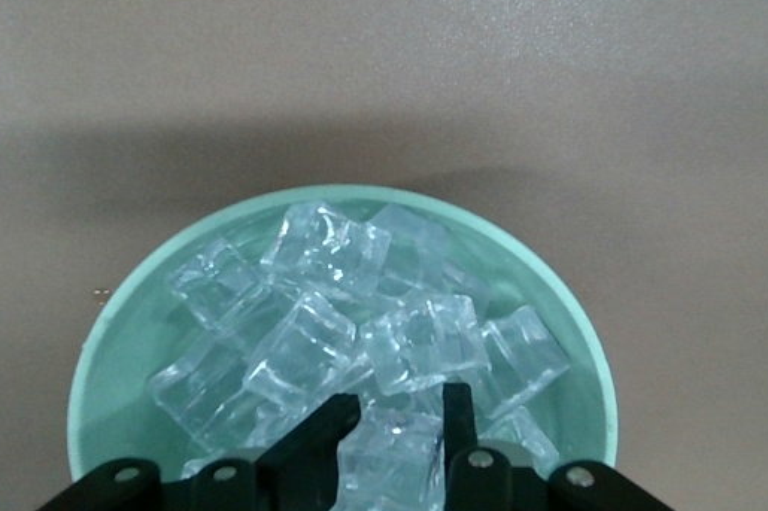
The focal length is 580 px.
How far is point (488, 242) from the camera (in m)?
0.14
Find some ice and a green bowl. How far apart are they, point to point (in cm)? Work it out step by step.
Ice: at (427, 341), depth ≈ 16.2 cm
Green bowl: at (142, 329), depth ≈ 14.7 cm
Offset in the image plane ≈ 7.3 cm
Depth offset = 16.2 − 14.7 = 1.5 cm
Distance = √(offset in the image plane² + depth offset²) = √(7.3² + 1.5²) = 7.5 cm
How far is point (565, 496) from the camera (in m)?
0.10
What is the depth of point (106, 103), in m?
0.17
